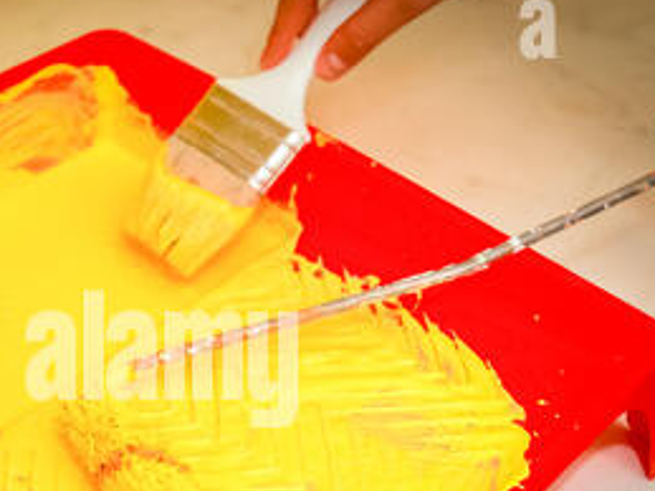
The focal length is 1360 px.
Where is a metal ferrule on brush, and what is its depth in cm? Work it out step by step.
Position in the image: (231, 148)
Edges: (170, 137), (294, 155)
Size in the image = √((294 - 170)² + (155 - 137)²) = 125 px
Physical size ≈ 6.0 cm
Depth = focal length · physical size / size in the image = 1360 · 6.0 / 125 = 65.3 cm
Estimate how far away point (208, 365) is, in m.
0.655
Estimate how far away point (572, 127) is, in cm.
79.2
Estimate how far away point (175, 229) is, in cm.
67.1
